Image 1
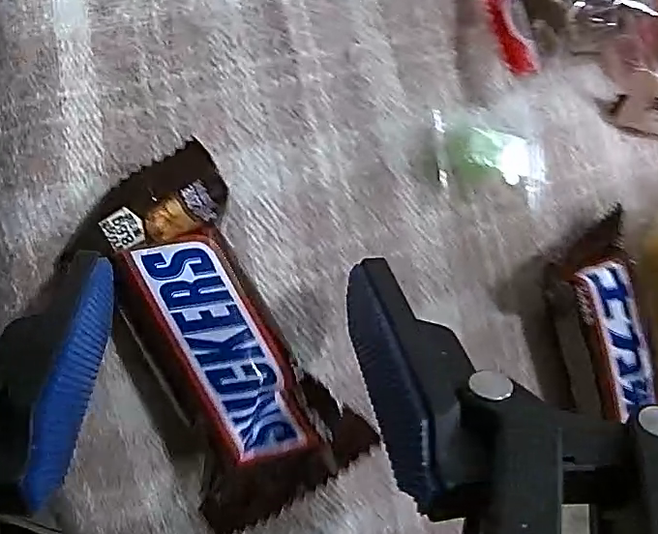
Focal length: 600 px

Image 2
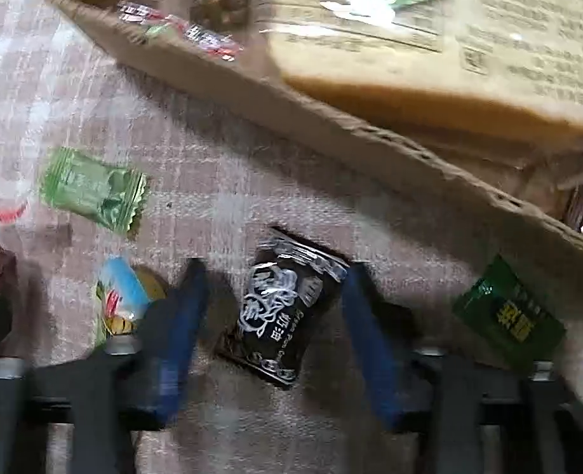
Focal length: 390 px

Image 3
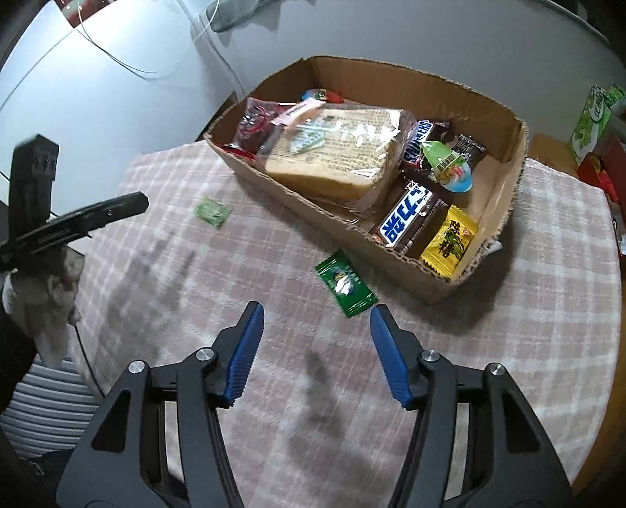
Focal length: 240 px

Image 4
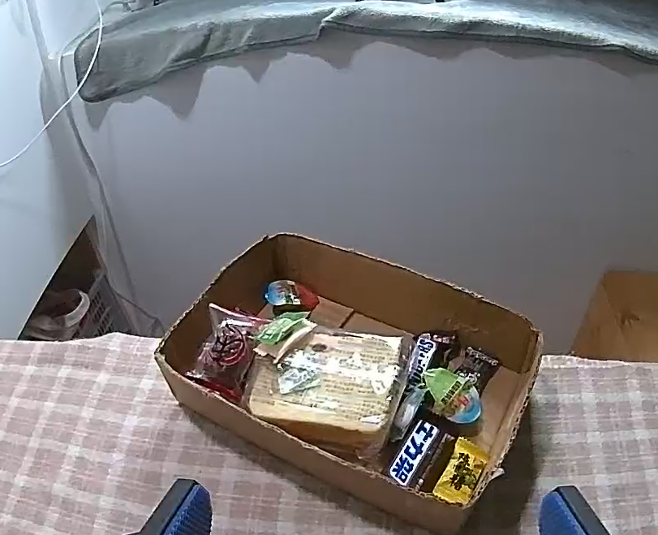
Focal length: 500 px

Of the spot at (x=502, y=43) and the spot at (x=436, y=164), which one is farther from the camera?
The spot at (x=436, y=164).
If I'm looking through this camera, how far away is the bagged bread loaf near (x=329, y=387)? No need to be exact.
About 35 centimeters.
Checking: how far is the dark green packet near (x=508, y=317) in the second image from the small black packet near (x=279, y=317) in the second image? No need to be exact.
About 8 centimeters.
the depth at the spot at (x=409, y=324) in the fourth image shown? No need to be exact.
About 43 centimeters.
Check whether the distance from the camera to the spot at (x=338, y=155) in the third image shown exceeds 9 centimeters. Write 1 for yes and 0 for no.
1
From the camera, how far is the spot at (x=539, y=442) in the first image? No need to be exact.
About 7 centimeters.
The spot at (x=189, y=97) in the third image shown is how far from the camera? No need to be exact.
About 52 centimeters.
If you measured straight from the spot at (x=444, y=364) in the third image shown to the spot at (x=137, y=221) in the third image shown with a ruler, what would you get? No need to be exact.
About 40 centimeters.
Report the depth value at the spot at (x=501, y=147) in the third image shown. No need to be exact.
About 16 centimeters.
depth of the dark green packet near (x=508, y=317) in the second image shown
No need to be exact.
About 12 centimeters.
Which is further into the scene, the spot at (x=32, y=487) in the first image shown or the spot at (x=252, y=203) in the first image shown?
The spot at (x=252, y=203) in the first image shown.
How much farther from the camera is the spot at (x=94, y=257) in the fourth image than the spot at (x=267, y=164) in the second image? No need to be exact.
80 centimeters.
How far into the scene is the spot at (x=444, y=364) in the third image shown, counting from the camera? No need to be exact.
About 7 centimeters.
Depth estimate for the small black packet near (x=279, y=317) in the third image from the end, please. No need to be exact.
About 13 centimeters.
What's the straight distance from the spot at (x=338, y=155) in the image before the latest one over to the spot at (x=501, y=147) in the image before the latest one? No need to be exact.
About 15 centimeters.
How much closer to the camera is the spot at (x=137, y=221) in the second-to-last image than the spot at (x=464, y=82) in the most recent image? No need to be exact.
38 centimeters.
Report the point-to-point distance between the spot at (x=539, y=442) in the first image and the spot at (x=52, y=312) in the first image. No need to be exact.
About 8 centimeters.
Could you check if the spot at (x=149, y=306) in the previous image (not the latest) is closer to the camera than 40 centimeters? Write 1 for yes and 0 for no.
1
